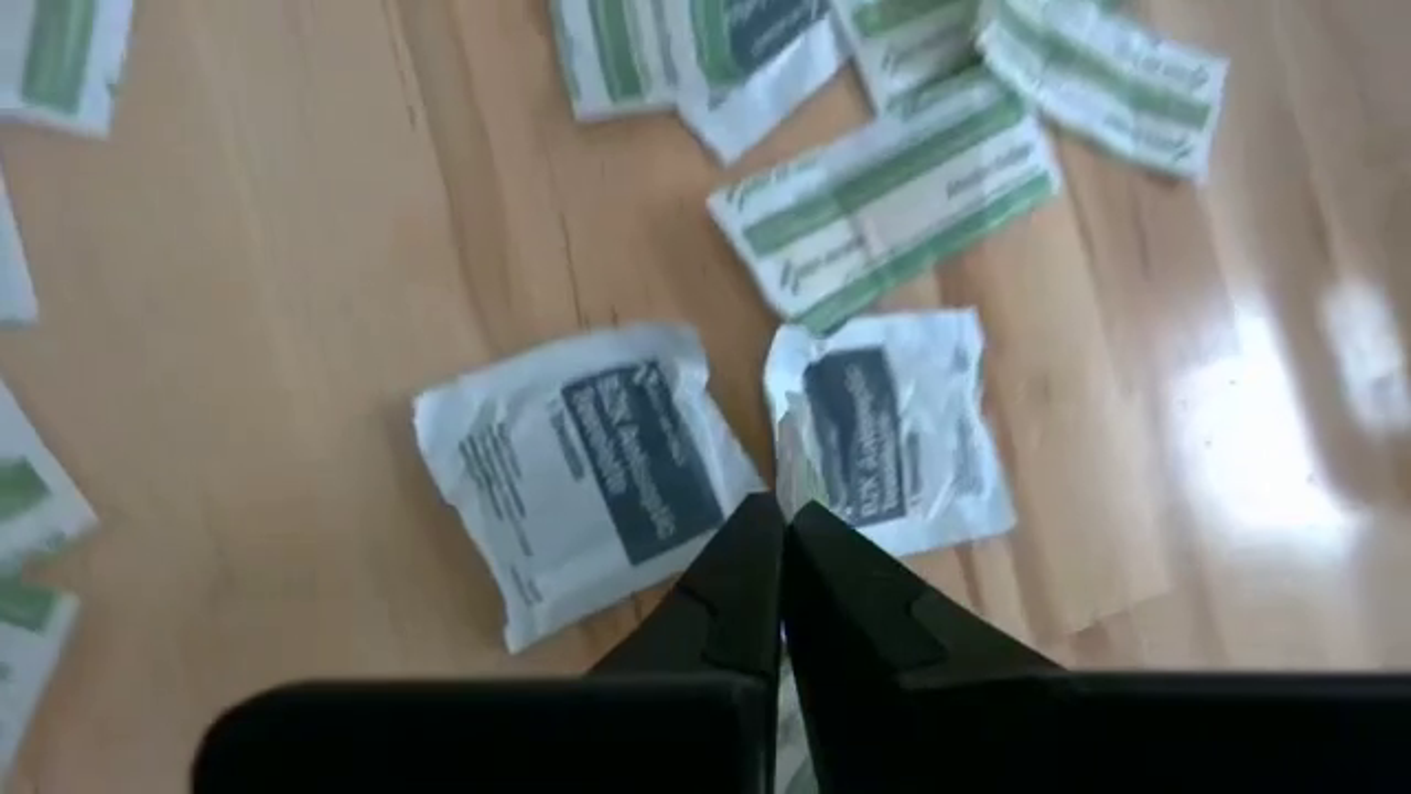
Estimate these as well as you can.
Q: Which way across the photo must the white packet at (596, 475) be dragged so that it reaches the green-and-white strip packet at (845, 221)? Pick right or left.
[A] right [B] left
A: A
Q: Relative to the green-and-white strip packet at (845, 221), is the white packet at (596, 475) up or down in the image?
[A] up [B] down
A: B
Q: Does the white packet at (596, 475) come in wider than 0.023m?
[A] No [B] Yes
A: B
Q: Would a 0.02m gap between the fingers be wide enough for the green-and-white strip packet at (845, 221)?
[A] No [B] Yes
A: A
